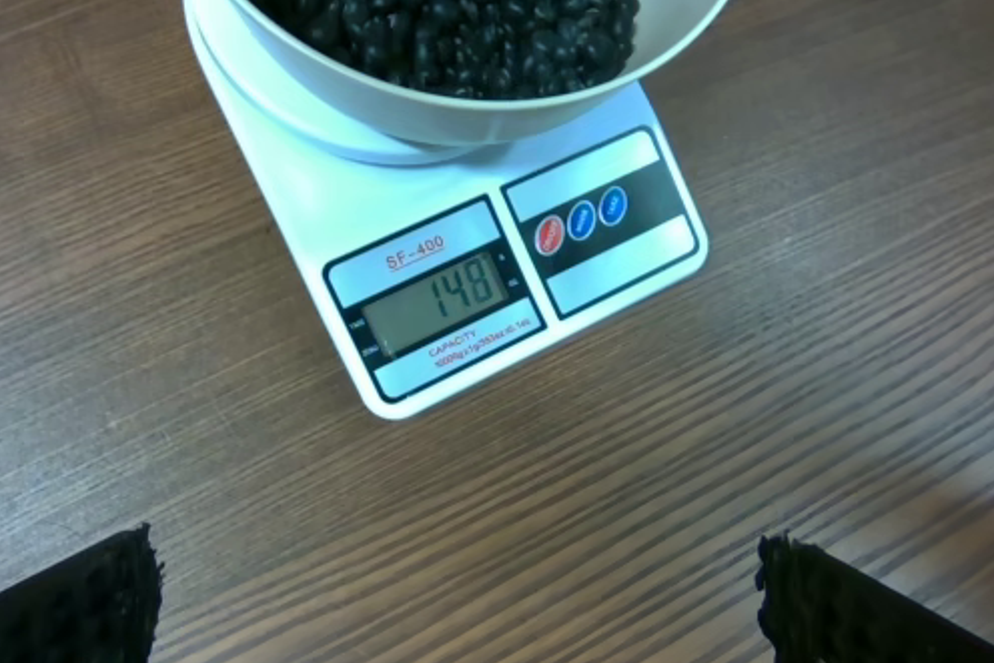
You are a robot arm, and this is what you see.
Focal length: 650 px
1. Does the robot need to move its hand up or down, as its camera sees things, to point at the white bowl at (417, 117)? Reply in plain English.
Up, as the camera sees it.
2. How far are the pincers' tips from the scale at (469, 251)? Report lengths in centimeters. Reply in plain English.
The gap is 16.1 cm.
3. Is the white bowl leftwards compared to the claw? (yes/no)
yes
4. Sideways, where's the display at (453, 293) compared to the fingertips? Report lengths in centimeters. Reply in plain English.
Roughly 0.8 cm to the left.
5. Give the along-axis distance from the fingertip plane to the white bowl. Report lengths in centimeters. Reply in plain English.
11.2 cm more.
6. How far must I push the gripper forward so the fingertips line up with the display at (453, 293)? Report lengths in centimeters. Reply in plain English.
About 15.3 cm, forward only.
